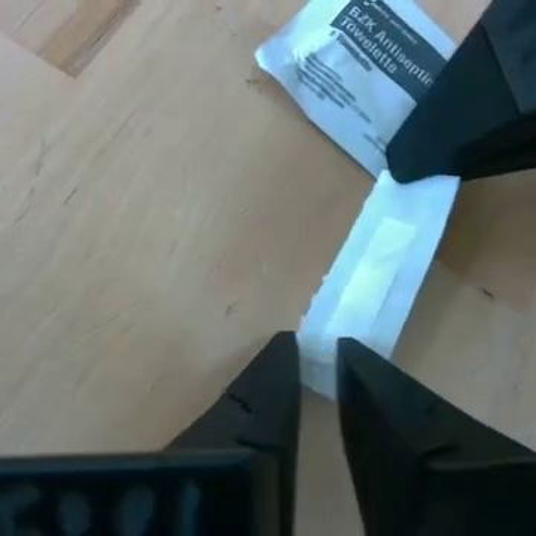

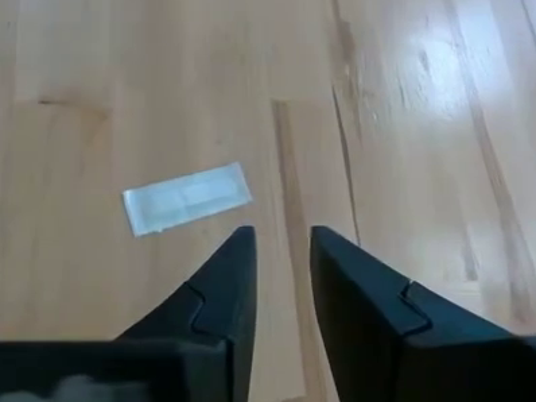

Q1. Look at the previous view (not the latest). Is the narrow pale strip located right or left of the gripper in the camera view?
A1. Right

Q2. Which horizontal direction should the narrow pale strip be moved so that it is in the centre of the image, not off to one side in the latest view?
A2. Right

